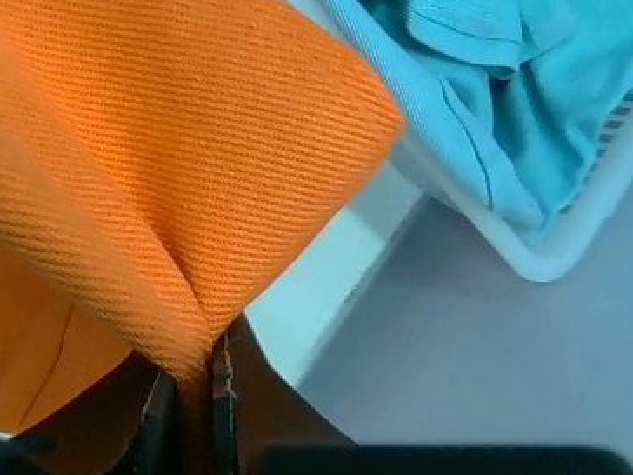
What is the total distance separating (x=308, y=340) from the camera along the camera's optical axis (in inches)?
16.84

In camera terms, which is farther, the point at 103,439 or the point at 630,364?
the point at 630,364

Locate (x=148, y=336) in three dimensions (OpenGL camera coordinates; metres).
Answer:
(-0.027, -0.016, -0.108)

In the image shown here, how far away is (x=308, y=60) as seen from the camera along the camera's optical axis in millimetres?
138

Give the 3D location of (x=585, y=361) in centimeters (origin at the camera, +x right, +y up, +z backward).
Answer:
(14.1, -6.5, -37.8)

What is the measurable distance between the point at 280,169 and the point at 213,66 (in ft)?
0.08

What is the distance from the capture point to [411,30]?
1.027 feet

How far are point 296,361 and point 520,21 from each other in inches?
9.14

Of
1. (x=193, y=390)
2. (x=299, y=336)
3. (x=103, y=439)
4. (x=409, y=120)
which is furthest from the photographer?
(x=299, y=336)

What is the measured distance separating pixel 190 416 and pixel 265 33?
0.08m

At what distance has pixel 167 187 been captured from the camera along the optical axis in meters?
0.13

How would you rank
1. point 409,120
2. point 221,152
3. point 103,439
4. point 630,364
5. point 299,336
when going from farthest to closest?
point 299,336, point 630,364, point 409,120, point 221,152, point 103,439

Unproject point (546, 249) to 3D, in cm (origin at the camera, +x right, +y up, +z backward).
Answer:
(12.4, -0.7, -38.6)

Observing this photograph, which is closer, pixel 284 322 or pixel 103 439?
pixel 103 439

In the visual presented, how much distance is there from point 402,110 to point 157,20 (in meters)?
0.17

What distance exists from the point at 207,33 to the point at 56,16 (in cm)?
3.1

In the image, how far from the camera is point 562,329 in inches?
15.60

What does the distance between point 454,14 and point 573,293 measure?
0.582ft

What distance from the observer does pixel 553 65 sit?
1.309ft

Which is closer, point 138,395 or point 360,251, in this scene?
point 138,395

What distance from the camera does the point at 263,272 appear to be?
131mm

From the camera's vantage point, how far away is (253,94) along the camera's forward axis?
0.440 ft

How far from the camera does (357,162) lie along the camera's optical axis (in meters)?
0.14
